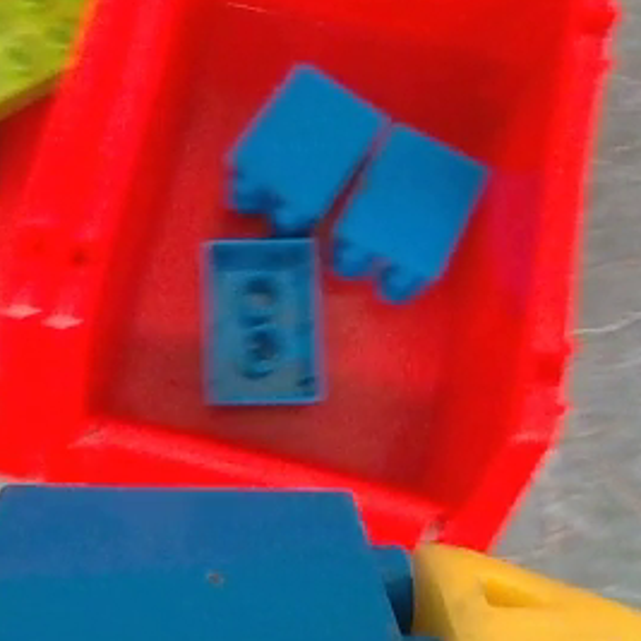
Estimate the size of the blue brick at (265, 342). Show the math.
Real size ≈ 4.8 cm
Edges: (265, 241), (265, 404)
Apparent size = 404 - 241 = 163 px
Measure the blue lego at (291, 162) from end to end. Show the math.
Real size ≈ 4.5 cm
Edges: (256, 213), (343, 89)
Apparent size = √((343 - 256)² + (213 - 89)²) = 151 px
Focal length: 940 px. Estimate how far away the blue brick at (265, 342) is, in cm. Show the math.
Distance from the camera = focal length × real size / apparent size = 940 × 4.8 / 163 = 27.7 cm
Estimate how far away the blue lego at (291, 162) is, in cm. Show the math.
Distance from the camera = focal length × real size / apparent size = 940 × 4.5 / 151 = 28.0 cm
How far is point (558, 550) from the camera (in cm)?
27.9
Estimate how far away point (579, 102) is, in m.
0.23
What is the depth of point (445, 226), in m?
0.27
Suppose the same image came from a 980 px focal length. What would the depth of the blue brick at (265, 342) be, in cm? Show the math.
Distance from the camera = focal length × real size / apparent size = 980 × 4.8 / 163 = 28.9 cm
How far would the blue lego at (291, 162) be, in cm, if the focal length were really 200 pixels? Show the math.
Distance from the camera = focal length × real size / apparent size = 200 × 4.5 / 151 = 6.0 cm
